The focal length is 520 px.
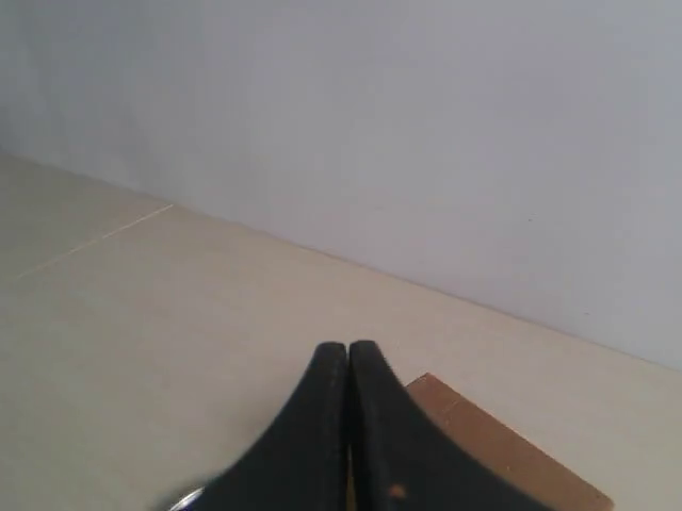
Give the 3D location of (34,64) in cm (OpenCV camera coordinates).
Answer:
(-67.9, -38.1, 118.2)

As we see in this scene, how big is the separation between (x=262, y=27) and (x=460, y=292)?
0.508m

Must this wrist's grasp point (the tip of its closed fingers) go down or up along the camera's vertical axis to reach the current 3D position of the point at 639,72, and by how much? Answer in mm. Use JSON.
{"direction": "up", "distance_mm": 205}

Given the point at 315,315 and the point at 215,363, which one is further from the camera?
the point at 315,315

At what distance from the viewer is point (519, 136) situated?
0.662 metres

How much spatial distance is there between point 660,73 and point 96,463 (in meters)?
0.733

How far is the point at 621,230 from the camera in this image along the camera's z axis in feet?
2.126

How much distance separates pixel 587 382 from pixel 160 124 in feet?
2.820

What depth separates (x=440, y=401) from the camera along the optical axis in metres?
0.507

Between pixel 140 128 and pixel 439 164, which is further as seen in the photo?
pixel 140 128

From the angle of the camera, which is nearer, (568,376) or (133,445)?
(133,445)

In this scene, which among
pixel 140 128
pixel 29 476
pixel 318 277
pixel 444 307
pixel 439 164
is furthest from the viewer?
pixel 140 128

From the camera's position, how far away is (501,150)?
26.92 inches

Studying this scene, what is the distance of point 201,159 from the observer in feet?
3.341

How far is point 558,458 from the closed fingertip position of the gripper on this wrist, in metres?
0.547

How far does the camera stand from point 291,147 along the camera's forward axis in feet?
2.879

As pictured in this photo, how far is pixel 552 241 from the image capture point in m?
0.705

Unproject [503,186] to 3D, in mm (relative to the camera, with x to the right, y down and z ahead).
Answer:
(220, -65, 706)

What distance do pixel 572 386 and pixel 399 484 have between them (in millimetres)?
673

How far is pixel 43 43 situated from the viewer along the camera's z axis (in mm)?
1122

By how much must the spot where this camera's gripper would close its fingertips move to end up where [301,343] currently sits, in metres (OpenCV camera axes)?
(-0.056, 0.119, 0.621)

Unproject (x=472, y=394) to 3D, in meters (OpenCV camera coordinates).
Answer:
(0.164, 0.197, 0.650)

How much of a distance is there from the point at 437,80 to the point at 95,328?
0.605m

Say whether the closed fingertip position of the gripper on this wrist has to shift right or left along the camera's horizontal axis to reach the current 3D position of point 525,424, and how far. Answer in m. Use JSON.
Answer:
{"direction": "right", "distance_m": 0.213}

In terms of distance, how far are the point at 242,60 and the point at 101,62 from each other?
374 mm

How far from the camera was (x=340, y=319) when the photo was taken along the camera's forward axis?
2.565 ft

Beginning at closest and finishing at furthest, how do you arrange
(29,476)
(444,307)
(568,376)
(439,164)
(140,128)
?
(29,476)
(568,376)
(439,164)
(444,307)
(140,128)
